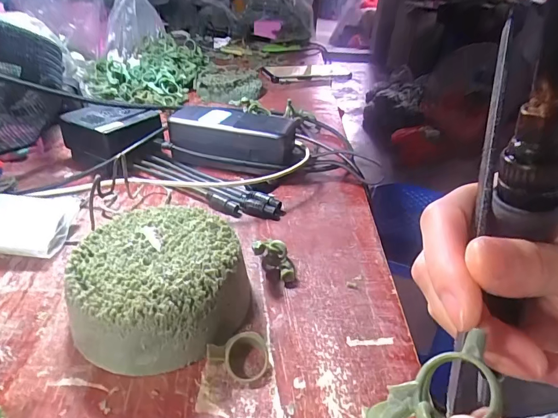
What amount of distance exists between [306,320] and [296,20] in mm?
907

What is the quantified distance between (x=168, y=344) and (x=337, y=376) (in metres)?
0.10

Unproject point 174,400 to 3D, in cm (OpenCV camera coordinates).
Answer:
(-5.5, 10.0, 19.8)

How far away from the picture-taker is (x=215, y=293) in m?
0.21

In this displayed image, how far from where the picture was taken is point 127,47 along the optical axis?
0.69m

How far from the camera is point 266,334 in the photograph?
0.23 meters

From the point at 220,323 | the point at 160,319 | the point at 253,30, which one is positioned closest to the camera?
the point at 160,319

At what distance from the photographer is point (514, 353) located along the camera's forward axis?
126 millimetres

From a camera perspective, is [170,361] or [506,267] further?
[170,361]

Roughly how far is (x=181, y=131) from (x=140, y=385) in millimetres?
263

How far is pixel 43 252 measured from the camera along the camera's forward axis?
0.28 m

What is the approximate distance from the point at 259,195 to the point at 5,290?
204 millimetres

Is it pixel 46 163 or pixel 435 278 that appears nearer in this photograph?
pixel 435 278

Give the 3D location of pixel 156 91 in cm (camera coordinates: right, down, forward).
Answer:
(-17.9, -17.1, 55.0)

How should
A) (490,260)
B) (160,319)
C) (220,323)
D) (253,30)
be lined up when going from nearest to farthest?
(490,260) < (160,319) < (220,323) < (253,30)

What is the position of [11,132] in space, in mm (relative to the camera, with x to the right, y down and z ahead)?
(-245, -70, 345)

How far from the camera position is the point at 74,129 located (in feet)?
1.27

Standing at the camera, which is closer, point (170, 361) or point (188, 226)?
point (170, 361)

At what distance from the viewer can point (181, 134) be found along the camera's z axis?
39.9 centimetres

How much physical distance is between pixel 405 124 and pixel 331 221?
78.05 inches

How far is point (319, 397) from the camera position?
20.2 centimetres

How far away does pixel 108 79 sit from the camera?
1.852ft

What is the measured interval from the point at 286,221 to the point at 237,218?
0.145 feet
